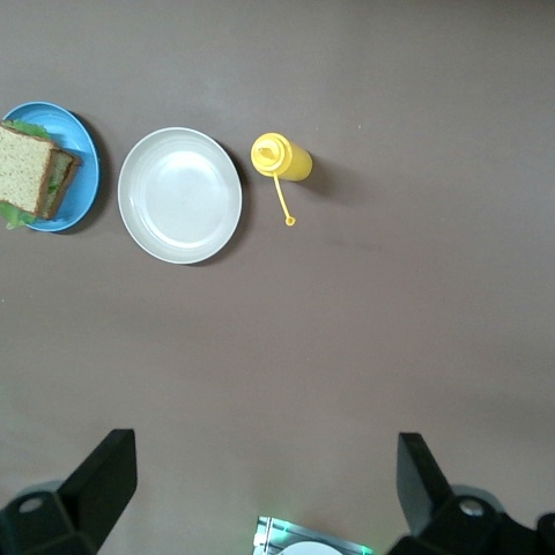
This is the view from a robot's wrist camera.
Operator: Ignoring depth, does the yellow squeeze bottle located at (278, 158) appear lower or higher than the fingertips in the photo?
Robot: higher
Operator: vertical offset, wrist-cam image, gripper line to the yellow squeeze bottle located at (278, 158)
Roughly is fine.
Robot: up 153 millimetres
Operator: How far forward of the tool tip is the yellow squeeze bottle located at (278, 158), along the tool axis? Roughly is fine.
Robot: roughly 347 millimetres
